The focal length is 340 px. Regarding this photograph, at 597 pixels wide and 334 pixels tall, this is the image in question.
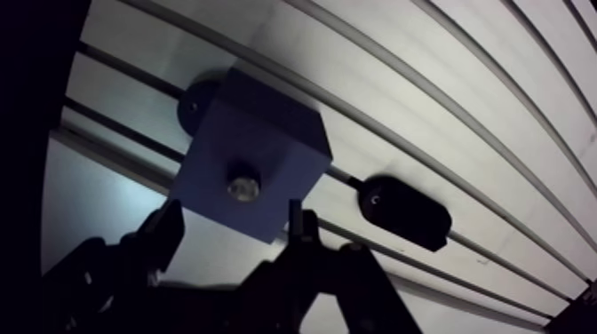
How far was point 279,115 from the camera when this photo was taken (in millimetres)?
201

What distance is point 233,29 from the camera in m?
0.21

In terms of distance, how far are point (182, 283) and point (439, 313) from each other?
0.31 m

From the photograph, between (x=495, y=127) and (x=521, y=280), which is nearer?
(x=495, y=127)

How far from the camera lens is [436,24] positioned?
0.21 metres

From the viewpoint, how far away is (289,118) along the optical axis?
0.20 m

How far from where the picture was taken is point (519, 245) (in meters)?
0.34

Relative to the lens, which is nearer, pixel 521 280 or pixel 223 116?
pixel 223 116

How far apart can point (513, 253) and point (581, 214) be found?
0.383ft

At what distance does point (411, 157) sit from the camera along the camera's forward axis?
273mm

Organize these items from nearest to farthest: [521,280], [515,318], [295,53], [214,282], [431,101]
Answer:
[295,53] < [431,101] < [214,282] < [521,280] < [515,318]

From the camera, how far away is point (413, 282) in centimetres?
36.0

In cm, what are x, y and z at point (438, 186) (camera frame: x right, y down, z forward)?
(13.0, 1.0, 28.9)

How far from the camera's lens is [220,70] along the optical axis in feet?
0.76

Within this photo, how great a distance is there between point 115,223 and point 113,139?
8.2 cm

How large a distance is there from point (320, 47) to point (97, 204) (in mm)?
233

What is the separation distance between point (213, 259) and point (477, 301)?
35.1 cm

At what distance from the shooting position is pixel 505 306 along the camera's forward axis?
1.349ft

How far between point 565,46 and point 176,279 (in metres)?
0.44

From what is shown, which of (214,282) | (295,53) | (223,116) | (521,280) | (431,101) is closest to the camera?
(223,116)

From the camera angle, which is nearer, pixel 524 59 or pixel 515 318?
pixel 524 59

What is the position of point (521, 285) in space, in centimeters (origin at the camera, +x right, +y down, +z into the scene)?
(32.3, 15.6, 38.8)

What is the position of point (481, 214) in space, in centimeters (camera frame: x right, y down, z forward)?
(19.0, 3.9, 31.0)
